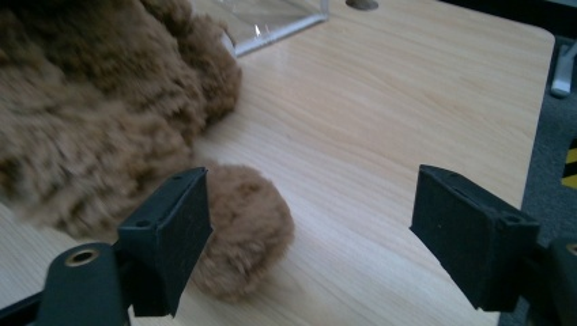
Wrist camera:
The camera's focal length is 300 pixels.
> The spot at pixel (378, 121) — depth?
Roughly 27cm from the viewpoint.
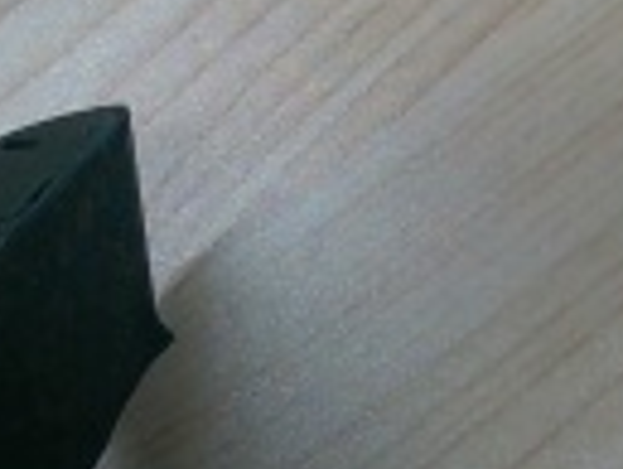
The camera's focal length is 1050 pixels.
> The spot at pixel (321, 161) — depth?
Roughly 12cm from the viewpoint.
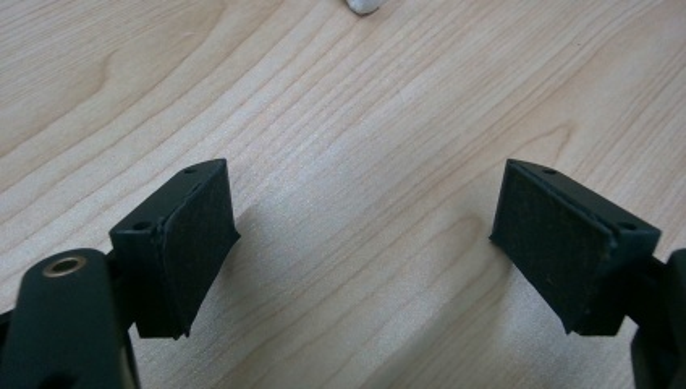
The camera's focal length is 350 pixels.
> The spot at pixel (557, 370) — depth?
Roughly 9cm from the viewpoint.
